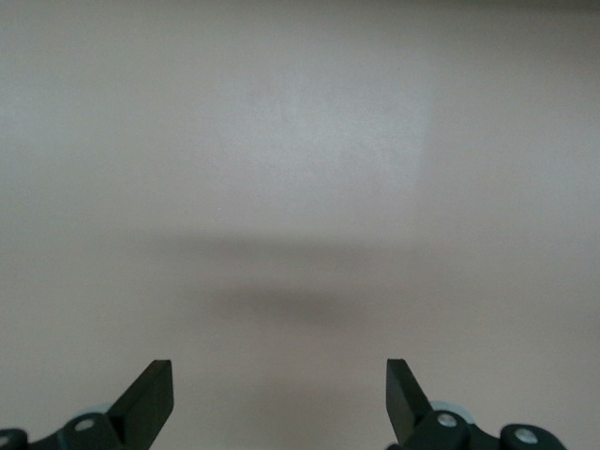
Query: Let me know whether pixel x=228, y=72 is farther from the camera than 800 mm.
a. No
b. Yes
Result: a
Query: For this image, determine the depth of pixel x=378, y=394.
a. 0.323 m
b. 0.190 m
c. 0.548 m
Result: c
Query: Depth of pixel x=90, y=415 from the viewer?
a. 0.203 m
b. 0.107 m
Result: b
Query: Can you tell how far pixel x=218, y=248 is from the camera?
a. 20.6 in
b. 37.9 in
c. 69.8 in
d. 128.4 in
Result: a
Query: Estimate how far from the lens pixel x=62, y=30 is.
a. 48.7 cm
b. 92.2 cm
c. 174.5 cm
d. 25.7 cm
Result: a
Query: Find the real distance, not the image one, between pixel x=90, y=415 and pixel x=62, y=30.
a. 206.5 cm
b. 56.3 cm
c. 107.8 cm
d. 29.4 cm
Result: b
